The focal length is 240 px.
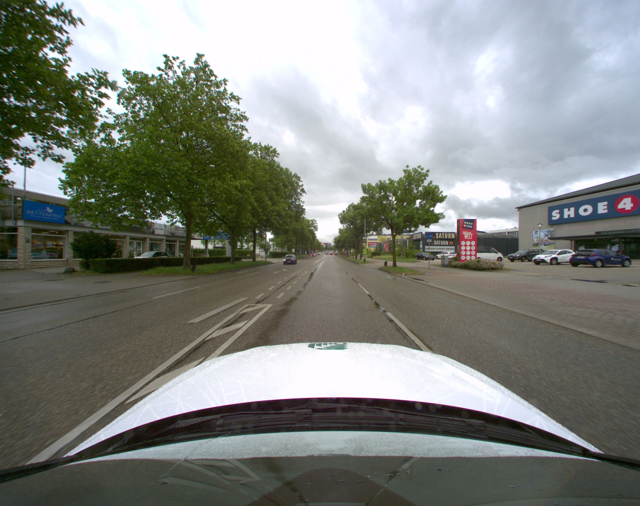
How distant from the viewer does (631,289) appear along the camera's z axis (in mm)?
8232

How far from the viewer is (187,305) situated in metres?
7.34

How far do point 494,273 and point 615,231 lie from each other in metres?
36.7

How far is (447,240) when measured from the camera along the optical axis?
56819 millimetres

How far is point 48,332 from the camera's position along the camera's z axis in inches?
193

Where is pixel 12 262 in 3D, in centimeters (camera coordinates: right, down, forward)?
(-2461, 85, 1886)

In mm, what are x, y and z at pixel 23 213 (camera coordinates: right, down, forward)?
(-23426, -2921, 18630)

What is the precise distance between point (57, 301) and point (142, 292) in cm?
240

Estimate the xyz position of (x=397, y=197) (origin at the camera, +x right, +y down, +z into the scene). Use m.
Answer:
(5.86, -4.28, 19.20)

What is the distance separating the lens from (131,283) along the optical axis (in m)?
13.1

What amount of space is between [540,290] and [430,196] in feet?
36.3

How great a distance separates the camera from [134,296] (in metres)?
9.26

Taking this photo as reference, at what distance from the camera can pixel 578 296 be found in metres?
7.40

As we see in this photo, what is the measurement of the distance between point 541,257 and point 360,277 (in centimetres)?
2149

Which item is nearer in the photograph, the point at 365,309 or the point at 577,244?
the point at 365,309

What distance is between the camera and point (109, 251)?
18.2 meters

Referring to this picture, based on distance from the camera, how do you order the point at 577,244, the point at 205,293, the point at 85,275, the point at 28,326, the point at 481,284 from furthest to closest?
the point at 577,244 → the point at 85,275 → the point at 481,284 → the point at 205,293 → the point at 28,326

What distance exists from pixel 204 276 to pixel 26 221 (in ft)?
50.4

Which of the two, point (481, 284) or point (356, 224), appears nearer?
point (481, 284)

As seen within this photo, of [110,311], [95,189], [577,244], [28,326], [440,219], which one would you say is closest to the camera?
[28,326]

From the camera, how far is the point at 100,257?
58.2ft

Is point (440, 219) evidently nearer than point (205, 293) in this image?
No

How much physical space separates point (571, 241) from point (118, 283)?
5864 centimetres
